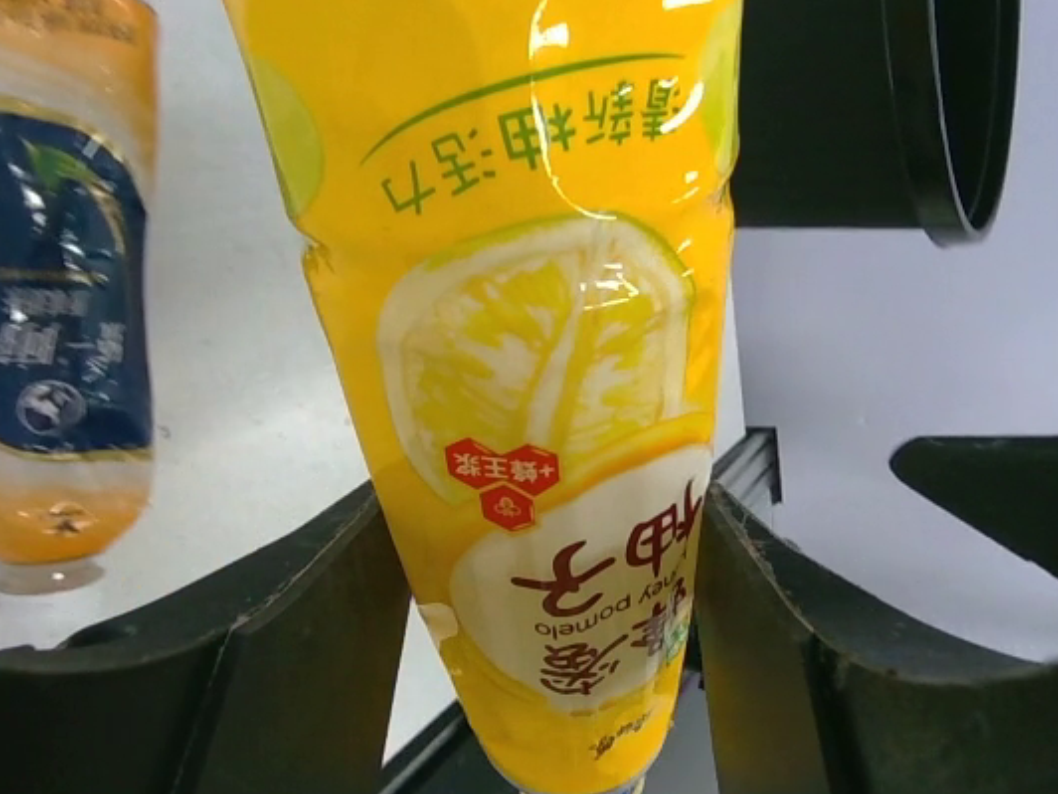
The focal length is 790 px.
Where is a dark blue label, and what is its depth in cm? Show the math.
Location: (46, 213)
Opposite edges: (42, 120), (52, 452)
Size in the image = √((52 − 42)² + (452 − 120)²) = 332 px
Real size ≈ 10.0 cm
Distance = focal length × real size ÷ size in the image = 790 × 10.0 ÷ 332 = 23.8 cm
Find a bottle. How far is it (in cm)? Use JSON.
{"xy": [50, 44], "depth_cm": 23.0}
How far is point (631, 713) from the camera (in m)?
0.146
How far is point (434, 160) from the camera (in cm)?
7.9
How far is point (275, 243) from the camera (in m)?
0.360
